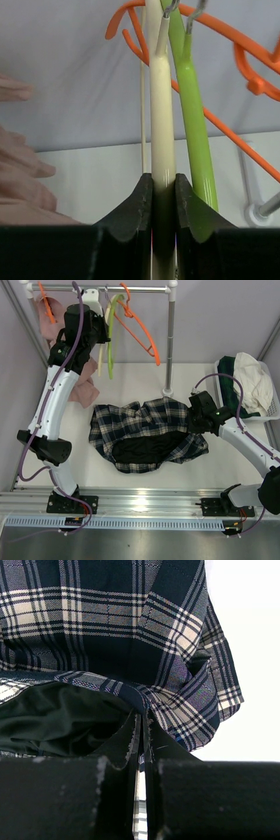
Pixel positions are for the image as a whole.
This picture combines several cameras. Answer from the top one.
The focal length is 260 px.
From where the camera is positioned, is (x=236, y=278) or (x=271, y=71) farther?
(x=271, y=71)

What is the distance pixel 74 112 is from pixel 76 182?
0.551ft

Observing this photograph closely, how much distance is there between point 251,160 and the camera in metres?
0.63

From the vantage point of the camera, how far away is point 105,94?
1.670 feet

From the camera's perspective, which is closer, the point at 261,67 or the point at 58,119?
the point at 261,67

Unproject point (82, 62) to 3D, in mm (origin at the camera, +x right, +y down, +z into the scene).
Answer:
(-92, -126, 439)

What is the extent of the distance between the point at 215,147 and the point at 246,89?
0.18 meters

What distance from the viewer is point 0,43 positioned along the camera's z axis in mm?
398

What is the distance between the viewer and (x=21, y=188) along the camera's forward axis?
1.029 feet

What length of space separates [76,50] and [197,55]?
0.20 meters

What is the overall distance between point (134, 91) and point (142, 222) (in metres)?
0.44

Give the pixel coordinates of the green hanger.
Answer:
[195,132]

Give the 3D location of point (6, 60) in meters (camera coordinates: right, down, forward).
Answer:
(-0.203, -0.122, 0.424)

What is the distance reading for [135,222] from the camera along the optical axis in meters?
0.08

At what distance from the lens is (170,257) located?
0.11 meters

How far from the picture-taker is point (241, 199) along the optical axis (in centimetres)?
58.8

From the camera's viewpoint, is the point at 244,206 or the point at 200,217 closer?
the point at 200,217

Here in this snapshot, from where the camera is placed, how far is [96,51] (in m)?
0.42
